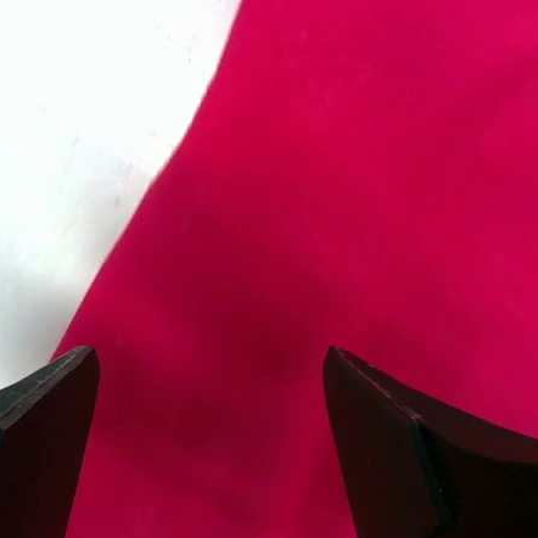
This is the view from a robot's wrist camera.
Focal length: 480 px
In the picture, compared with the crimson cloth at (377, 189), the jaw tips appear lower.
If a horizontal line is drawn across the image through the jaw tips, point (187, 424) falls below it.
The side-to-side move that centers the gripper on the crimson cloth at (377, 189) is 0.060 m to the right.
